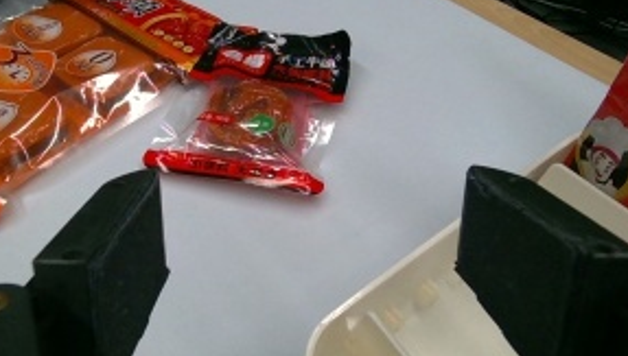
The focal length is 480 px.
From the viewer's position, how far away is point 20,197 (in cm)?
27.5

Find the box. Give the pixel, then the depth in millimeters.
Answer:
(425, 350), 237 millimeters

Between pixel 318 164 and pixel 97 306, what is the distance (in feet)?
0.825

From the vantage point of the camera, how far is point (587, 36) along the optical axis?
1676 millimetres

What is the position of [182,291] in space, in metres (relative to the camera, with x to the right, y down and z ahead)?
(-0.070, 0.060, 0.248)

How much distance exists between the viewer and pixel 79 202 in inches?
10.95

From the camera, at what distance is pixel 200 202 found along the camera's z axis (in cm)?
28.6

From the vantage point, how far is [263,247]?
0.269 meters

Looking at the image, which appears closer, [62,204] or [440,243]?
[440,243]

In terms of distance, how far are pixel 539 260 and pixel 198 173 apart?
0.789ft

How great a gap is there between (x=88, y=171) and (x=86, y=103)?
0.053m

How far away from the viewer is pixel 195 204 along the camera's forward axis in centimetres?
28.5

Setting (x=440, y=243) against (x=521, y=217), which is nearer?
(x=521, y=217)

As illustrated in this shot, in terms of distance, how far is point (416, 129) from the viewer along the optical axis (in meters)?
0.343

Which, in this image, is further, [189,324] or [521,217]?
[189,324]

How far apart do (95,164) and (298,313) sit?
16.3 centimetres

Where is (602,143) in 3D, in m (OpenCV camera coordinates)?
(0.142, -0.018, 0.247)

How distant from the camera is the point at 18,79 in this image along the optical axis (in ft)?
1.022
